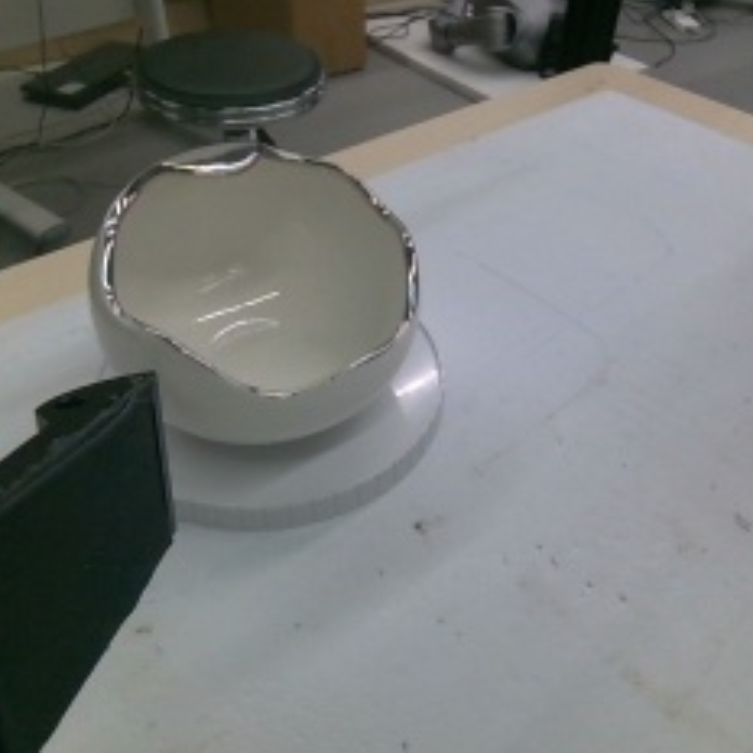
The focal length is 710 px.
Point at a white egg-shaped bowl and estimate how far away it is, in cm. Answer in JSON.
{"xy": [254, 283], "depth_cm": 33.9}
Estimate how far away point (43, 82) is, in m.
2.05
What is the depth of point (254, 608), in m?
0.27
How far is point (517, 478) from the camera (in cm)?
32.7
